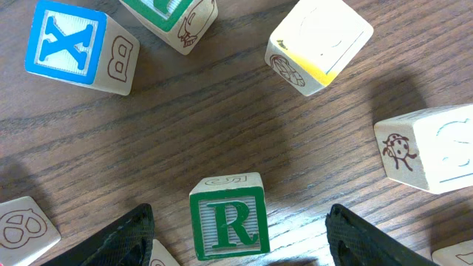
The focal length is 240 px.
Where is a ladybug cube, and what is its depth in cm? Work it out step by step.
Position in the image: (322, 33)
Edges: (286, 16), (345, 66)
Size in the image = √((345 - 286)² + (66 - 16)²) = 77 px
True size ≈ 3.0 cm
Depth = focal length · true size / size in the image = 240 · 3.0 / 77 = 9.4 cm
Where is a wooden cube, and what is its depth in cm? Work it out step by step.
Position in the image: (227, 196)
Edges: (192, 220), (265, 212)
Size in the image = √((265 - 192)² + (220 - 212)²) = 73 px
True size ≈ 2.9 cm
Depth = focal length · true size / size in the image = 240 · 2.9 / 73 = 9.5 cm
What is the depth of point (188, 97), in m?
0.125
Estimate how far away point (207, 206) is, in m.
0.094
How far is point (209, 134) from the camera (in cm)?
12.5
